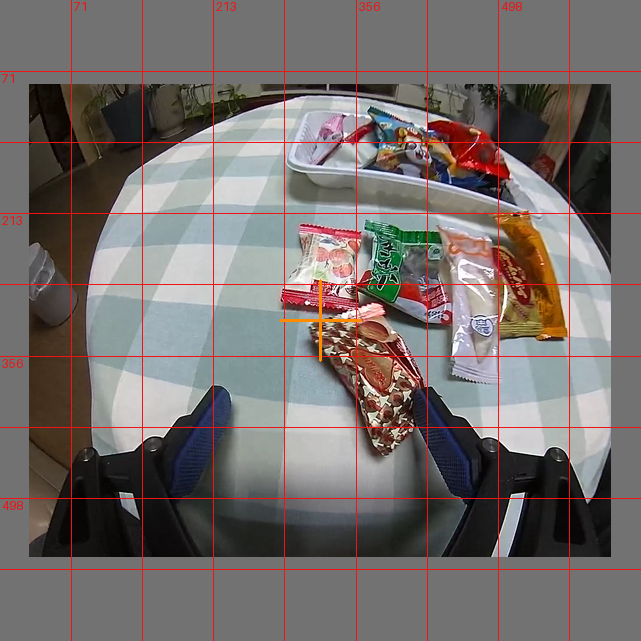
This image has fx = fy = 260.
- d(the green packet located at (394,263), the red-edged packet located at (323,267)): 0.044 meters.
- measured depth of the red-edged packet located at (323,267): 0.158 meters.
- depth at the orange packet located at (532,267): 0.160 meters.
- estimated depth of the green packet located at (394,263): 0.156 meters.
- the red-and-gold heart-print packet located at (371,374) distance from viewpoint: 0.120 meters.
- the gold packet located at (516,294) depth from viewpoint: 0.147 meters.
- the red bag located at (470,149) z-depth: 0.202 meters.
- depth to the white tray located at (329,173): 0.193 meters.
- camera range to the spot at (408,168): 0.215 meters.
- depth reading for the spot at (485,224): 0.214 meters.
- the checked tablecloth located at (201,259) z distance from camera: 0.177 meters.
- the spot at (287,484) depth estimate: 0.106 meters.
